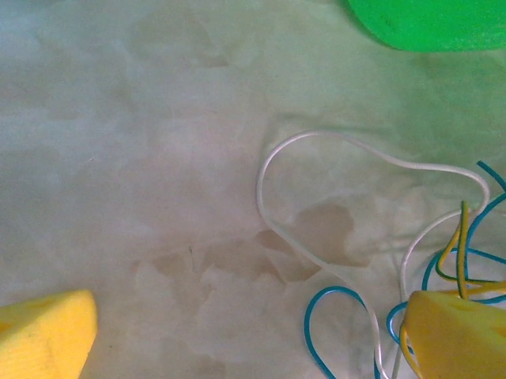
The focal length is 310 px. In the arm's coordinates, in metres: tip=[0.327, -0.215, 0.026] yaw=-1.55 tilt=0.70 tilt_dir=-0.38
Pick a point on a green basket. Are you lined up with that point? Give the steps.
Green basket: at (415, 25)
Spot straight below the gripper: (237, 298)
Error right in the image ≈ 0.063 m
Error up in the image ≈ 0.103 m
Image right, in the arm's axes = (cos(yaw), sin(yaw)) = (cos(-1.55), sin(-1.55)) = (0.021, -1.000)
Image up, in the arm's axes = (-sin(yaw), cos(yaw)) = (1.000, 0.021)
Move = error right × image right + error up × image up = 0.063 × (0.021, -1.000) + 0.103 × (1.000, 0.021) = (0.104, -0.061) m
Target = tip + move = (0.327, -0.215) + (0.104, -0.061) = (0.431, -0.276) m
Length of the move = √(0.104² + (-0.061)²) = 0.121 m
Lined up (within 0.02 m)? 0.121 ≥ 0.02, so no
